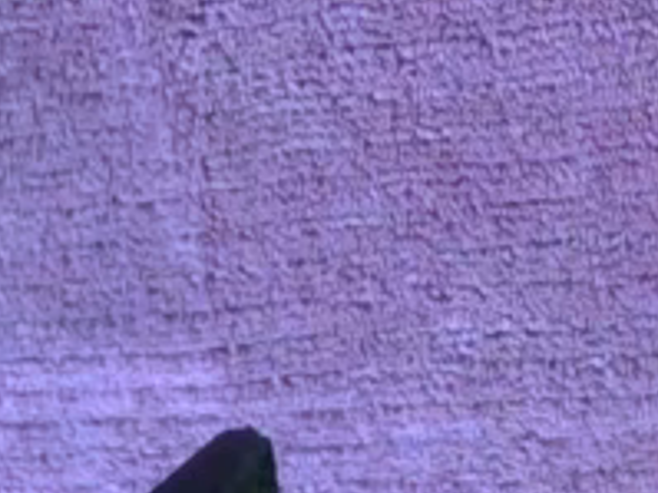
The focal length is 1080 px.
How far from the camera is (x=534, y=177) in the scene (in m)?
0.18

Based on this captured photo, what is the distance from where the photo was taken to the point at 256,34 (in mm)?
196

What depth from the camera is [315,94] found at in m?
0.20

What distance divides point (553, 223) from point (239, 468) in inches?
4.26

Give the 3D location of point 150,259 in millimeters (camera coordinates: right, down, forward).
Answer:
(-33, 2, 215)

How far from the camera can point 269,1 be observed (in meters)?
0.19

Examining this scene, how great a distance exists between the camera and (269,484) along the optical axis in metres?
0.10

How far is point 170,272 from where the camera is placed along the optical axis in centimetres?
21.4

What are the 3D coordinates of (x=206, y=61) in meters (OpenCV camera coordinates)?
(-0.022, -0.034, 0.201)

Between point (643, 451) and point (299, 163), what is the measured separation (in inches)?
3.17

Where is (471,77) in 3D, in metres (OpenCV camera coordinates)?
(0.025, -0.029, 0.183)

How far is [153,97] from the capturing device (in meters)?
0.21

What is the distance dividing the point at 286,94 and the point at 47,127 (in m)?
0.05

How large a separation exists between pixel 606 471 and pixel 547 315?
3.0 cm

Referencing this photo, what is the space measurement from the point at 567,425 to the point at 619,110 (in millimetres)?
57

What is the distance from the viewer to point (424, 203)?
0.19 metres

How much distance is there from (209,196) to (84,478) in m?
0.07

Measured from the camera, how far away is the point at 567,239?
185 millimetres
